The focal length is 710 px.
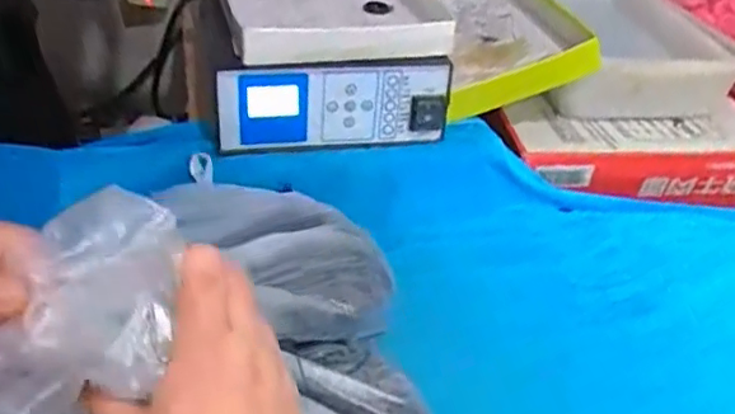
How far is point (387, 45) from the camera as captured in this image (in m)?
0.63

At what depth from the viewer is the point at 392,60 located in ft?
2.05

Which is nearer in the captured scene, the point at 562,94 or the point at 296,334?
the point at 296,334

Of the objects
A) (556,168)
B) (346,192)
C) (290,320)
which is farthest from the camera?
(556,168)

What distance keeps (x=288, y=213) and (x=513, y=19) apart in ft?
1.66

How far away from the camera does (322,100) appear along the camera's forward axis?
628mm

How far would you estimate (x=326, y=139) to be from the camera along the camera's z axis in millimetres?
660

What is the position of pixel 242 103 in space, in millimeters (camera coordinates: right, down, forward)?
(-109, -90, 617)

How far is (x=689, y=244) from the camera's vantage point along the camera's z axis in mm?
625

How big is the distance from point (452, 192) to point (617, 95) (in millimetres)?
296

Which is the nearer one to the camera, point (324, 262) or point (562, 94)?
point (324, 262)

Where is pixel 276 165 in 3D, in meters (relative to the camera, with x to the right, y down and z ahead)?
(-0.085, -0.039, 0.663)

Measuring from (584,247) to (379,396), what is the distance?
0.30m

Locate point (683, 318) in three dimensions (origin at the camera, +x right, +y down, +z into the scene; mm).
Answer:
(242, 85, 542)

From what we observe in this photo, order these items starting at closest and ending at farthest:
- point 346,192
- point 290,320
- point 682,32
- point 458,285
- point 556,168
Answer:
1. point 290,320
2. point 458,285
3. point 346,192
4. point 556,168
5. point 682,32

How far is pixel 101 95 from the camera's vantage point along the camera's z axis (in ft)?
3.40

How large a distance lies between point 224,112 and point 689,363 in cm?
42.2

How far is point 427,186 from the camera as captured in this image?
0.65m

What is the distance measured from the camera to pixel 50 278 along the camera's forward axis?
26.2cm

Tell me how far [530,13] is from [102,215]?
2.201ft

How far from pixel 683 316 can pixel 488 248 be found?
16.0cm

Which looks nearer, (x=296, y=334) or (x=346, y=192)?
(x=296, y=334)

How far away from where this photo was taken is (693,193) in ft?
2.58
